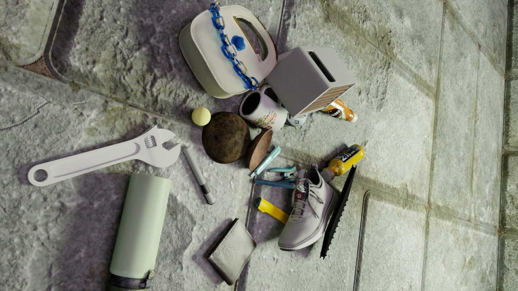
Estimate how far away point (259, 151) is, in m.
0.87
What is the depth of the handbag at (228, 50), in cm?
80.1
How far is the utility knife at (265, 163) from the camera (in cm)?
93.7
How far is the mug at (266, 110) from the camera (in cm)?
89.4
